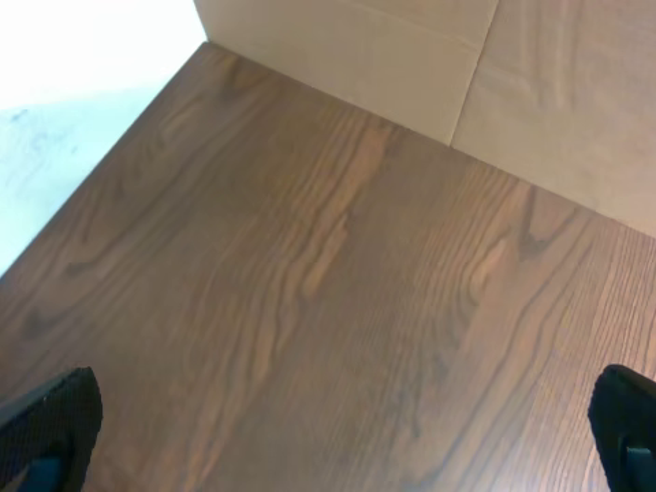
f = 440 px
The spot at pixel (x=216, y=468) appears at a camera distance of 47.7cm.
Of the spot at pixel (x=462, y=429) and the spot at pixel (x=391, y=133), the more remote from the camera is the spot at pixel (x=391, y=133).
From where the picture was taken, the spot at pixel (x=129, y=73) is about 60.1cm away.
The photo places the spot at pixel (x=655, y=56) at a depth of 35.2cm.
